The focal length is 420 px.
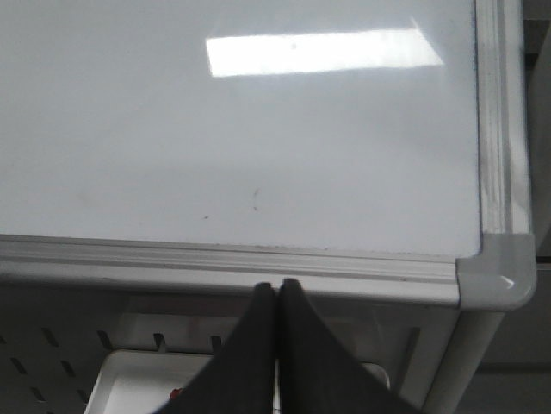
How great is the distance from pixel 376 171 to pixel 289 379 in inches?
4.97

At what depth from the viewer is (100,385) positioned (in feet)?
0.983

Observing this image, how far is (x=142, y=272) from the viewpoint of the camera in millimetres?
184

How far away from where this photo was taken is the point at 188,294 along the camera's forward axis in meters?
0.186

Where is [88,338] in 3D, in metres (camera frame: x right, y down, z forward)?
(-0.141, 0.104, 0.316)

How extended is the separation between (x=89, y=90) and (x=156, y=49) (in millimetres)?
37

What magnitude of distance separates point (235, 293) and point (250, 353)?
10.5 cm

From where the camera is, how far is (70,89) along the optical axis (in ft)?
0.674

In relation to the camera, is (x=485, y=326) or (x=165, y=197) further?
(x=485, y=326)

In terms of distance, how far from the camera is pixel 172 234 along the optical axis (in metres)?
0.188

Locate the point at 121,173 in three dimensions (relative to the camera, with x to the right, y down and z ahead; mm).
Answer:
(-73, -11, 197)

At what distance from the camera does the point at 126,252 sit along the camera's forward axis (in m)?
0.186

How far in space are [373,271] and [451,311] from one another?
0.039m

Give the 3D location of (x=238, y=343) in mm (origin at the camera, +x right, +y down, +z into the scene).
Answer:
(-8, 28, 82)

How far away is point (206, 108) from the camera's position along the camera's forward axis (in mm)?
200

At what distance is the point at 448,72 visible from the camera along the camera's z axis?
19.5 centimetres

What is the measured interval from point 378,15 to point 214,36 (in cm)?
8.0

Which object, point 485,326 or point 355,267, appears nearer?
point 355,267

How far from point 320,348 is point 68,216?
156 millimetres

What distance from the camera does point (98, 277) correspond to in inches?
7.26
